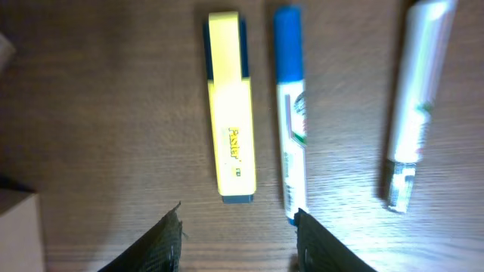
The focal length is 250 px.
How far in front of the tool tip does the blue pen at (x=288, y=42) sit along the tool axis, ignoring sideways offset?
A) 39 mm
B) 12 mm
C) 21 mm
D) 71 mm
D
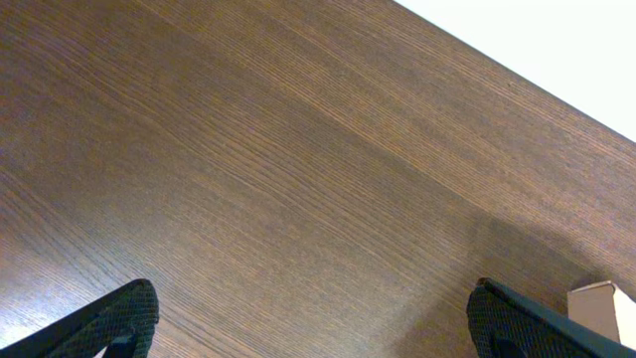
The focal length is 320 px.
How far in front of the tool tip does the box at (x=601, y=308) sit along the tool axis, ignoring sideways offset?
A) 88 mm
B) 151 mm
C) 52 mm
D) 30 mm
B
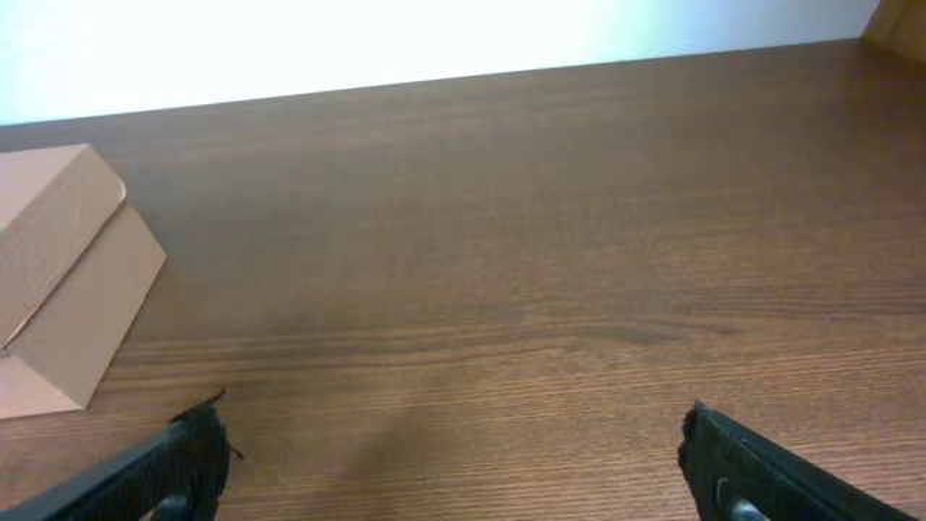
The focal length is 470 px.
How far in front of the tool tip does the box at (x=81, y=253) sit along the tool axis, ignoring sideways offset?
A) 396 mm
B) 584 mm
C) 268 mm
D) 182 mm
D
